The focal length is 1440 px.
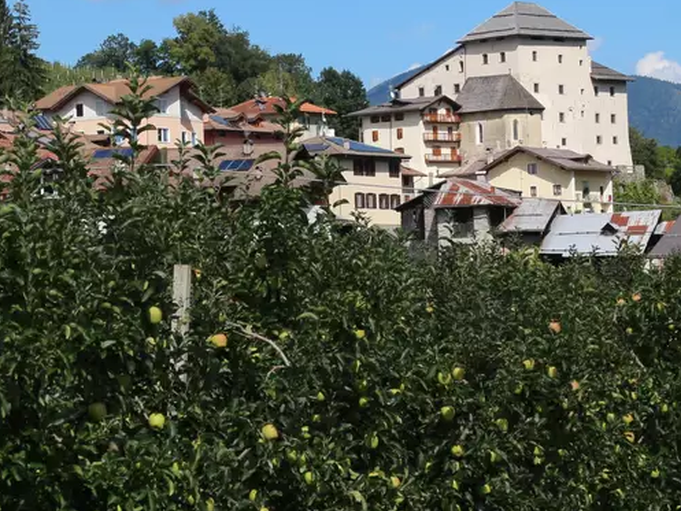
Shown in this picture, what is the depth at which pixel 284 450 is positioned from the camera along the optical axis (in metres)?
8.44

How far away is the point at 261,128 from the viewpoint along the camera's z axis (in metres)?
10.5

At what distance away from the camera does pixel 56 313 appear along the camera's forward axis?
21.8 ft

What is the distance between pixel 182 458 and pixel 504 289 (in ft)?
19.1

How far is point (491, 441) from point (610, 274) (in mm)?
6287

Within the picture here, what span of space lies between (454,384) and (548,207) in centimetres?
6387

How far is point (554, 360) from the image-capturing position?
38.1ft

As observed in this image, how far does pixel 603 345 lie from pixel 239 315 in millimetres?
4445

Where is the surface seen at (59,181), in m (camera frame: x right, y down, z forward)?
(-1.70, -0.45, 8.66)

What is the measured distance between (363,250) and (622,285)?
5.77 metres

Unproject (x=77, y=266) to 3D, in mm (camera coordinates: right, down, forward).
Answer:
(-1266, 53, 6901)

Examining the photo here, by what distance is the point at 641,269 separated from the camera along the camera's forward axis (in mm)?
15693

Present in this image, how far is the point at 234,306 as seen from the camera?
8.89 meters

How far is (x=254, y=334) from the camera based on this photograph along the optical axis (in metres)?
8.46

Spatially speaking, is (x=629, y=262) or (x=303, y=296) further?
(x=629, y=262)

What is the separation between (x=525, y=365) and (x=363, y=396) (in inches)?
82.1

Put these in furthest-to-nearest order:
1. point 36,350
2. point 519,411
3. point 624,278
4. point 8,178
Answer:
point 624,278, point 519,411, point 8,178, point 36,350

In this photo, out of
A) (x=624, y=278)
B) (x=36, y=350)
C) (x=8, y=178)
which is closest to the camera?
(x=36, y=350)

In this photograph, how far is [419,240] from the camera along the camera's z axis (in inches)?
594

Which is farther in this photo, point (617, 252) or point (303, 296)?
point (617, 252)

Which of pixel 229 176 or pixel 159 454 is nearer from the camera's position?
pixel 159 454

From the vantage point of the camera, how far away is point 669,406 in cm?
1325

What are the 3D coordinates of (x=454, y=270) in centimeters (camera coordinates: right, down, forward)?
(99, 13, 1272)
